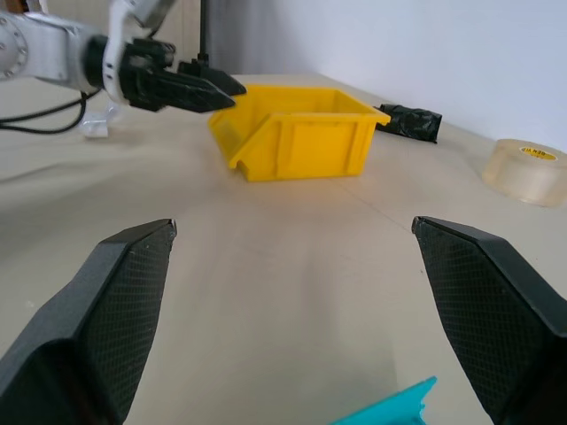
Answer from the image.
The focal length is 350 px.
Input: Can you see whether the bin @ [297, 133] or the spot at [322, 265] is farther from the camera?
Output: the bin @ [297, 133]
